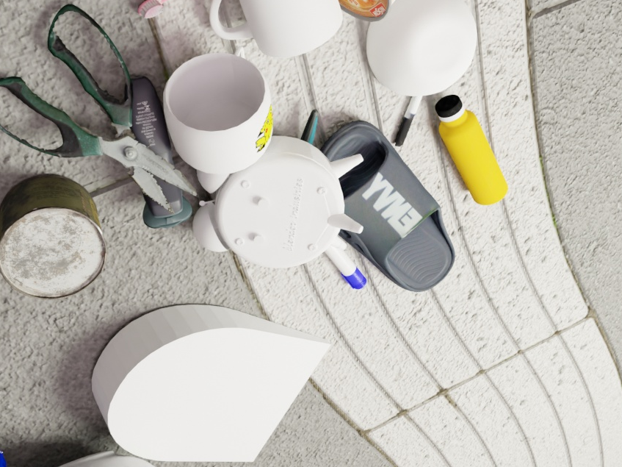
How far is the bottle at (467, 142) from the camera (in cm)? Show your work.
Opposite edges: (443, 96), (496, 202)
Physical size ≈ 13.4 cm
Apparent size = √((496 - 443)² + (202 - 96)²) = 119 px
Focal length ≈ 670 px
Depth = focal length × physical size / apparent size = 670 × 13.4 / 119 = 75.4 cm
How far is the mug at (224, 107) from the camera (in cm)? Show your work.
Opposite edges: (217, 53), (217, 174)
Physical size ≈ 10.9 cm
Apparent size = 174 - 53 = 121 px
Depth = focal length × physical size / apparent size = 670 × 10.9 / 121 = 60.4 cm
